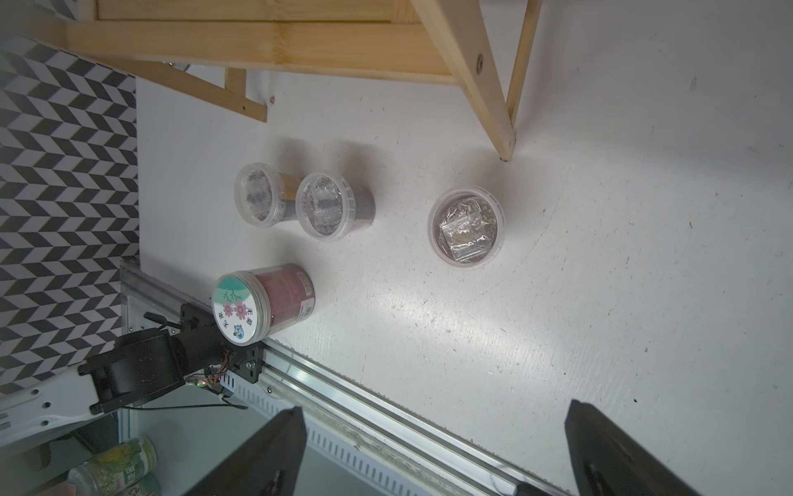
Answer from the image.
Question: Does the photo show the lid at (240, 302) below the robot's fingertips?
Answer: No.

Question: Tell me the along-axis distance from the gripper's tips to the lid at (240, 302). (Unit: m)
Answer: 0.198 metres.

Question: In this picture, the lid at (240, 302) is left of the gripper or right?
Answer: Left.

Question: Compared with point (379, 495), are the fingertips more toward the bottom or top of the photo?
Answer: Top.

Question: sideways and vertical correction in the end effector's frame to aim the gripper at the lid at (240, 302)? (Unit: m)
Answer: Left by 0.206 metres, down by 0.094 metres.

